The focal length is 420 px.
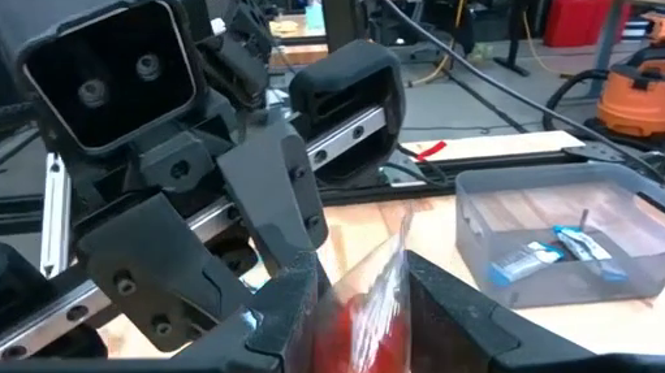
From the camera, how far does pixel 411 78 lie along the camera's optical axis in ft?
13.259

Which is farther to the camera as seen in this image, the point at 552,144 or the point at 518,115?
the point at 518,115

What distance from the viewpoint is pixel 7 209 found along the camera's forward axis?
1.793 feet

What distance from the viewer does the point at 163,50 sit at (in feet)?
0.415

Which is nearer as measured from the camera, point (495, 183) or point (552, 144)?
point (495, 183)

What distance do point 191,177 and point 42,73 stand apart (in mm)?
50

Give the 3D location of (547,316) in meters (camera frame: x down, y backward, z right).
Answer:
(0.120, -0.387, 0.197)

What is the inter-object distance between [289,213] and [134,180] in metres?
0.051

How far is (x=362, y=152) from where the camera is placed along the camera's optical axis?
0.648ft

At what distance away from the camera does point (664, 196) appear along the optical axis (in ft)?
1.379

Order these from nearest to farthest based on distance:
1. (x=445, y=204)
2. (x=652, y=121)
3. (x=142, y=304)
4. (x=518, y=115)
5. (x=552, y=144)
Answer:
(x=142, y=304) → (x=445, y=204) → (x=552, y=144) → (x=652, y=121) → (x=518, y=115)

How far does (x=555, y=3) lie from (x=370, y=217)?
4548 mm

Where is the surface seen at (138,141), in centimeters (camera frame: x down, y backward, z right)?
(-1.4, -13.4, -6.2)

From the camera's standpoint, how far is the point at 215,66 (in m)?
0.230

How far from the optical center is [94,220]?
12.5 cm

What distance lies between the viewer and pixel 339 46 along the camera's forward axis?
0.450 meters

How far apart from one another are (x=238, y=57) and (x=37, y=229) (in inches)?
17.65

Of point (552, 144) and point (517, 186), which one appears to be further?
point (552, 144)

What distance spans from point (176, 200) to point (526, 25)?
483.7 centimetres

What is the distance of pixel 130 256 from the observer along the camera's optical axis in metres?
0.116

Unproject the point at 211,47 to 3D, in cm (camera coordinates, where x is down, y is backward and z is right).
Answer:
(-7.2, -22.2, -6.3)

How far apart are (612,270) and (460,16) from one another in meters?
3.955

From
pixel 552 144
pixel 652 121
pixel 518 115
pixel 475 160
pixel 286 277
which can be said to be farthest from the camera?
pixel 518 115
